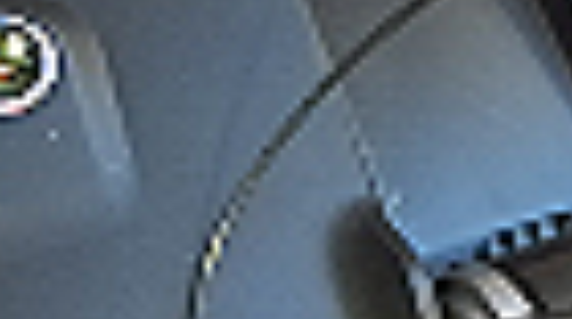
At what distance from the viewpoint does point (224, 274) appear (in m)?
0.423

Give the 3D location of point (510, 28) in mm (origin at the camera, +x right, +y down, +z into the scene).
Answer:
(164, -97, 521)

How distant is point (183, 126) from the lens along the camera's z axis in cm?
44.8

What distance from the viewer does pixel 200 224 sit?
432mm

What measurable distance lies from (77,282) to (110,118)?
3.66 inches

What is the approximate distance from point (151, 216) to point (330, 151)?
10.9 centimetres

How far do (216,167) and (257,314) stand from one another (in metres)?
0.089

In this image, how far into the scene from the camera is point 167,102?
45.1 centimetres

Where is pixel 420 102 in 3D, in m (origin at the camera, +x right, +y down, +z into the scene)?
(0.093, -0.040, 0.501)

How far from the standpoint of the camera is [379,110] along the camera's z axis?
0.498 meters

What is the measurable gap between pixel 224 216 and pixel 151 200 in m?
0.042

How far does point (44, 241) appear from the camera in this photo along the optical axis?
42.1cm

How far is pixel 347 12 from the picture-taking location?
1.679 ft

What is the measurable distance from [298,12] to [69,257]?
198 mm

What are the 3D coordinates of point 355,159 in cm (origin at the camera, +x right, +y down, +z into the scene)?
(4.3, 0.0, 44.5)

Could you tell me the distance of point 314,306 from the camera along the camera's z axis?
0.418m

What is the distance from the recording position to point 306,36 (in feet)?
1.541
